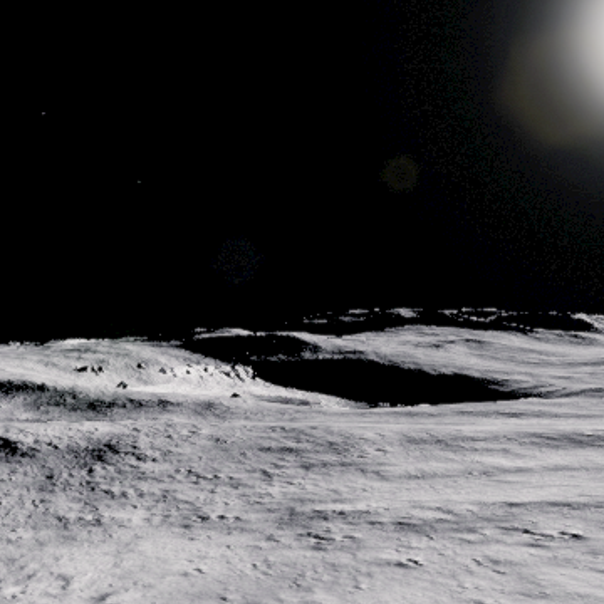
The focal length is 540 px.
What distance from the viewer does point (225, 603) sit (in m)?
15.5

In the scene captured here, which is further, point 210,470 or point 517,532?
point 210,470

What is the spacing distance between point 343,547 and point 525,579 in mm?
6859

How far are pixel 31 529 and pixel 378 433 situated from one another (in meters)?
34.0

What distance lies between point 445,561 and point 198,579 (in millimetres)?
7417

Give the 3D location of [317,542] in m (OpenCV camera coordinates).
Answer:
(0.70, 8.50, 21.29)

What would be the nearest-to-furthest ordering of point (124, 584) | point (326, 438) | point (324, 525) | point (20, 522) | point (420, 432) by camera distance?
point (124, 584) → point (324, 525) → point (20, 522) → point (326, 438) → point (420, 432)

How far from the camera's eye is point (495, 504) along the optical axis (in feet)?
84.1

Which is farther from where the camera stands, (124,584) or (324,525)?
(324,525)

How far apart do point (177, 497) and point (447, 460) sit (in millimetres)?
20024

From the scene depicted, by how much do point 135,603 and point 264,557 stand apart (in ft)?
15.9

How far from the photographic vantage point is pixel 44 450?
49.1m

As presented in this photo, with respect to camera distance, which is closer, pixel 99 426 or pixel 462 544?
pixel 462 544

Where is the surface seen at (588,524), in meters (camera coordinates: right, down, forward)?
(10.31, 7.74, 20.24)

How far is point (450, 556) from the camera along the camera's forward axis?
17.8 metres

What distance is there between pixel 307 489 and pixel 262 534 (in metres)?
11.0

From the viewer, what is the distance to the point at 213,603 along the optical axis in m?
15.6

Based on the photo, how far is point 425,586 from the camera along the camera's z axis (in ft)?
49.7

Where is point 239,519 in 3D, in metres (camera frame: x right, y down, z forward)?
(-2.80, 9.89, 27.57)

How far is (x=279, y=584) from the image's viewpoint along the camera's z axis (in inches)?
654

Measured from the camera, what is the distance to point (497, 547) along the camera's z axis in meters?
18.3

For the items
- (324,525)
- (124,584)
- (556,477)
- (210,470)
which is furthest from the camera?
(210,470)

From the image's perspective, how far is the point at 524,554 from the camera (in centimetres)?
1722
